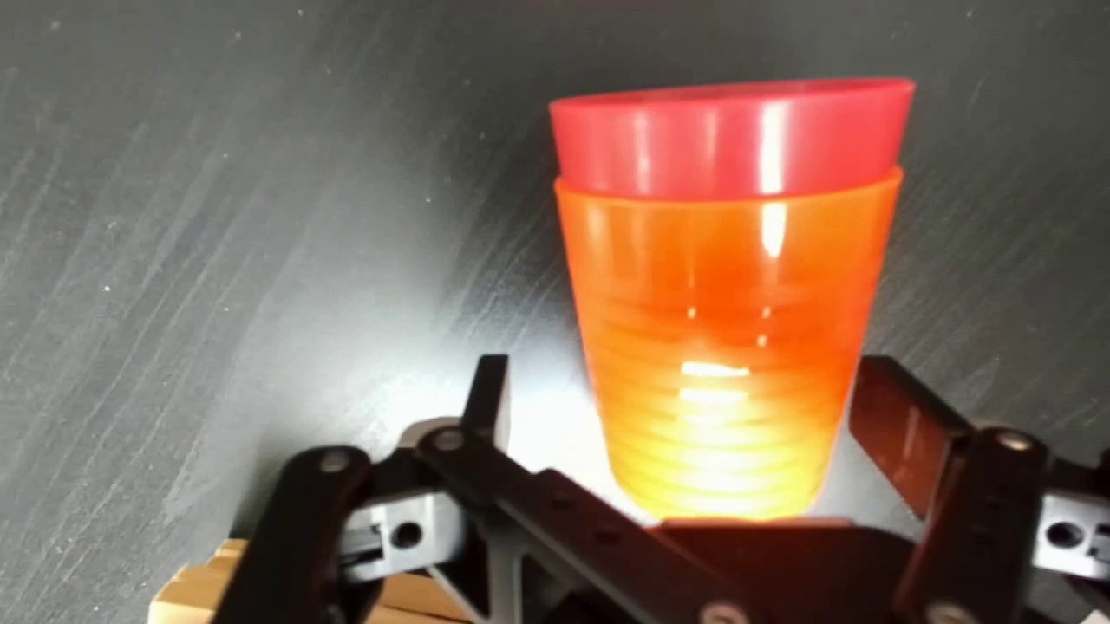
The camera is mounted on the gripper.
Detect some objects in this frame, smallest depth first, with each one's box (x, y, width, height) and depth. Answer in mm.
1. red plastic cup: [552, 79, 361, 439]; 112 mm
2. orange plastic cup: [556, 168, 346, 351]; 122 mm

